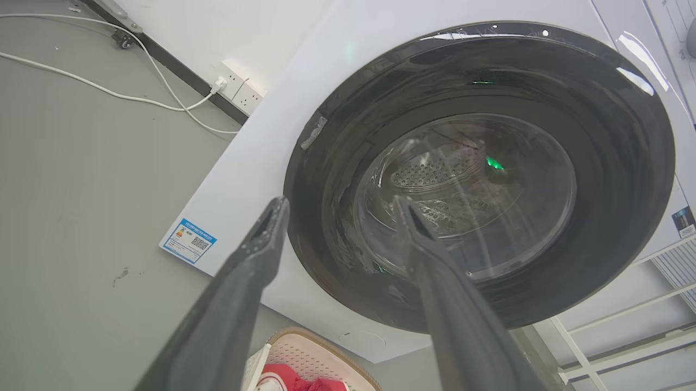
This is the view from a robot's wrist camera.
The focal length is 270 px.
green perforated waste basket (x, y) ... Green perforated waste basket not found
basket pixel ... column 304, row 353
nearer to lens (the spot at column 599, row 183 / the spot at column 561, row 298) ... spot at column 599, row 183
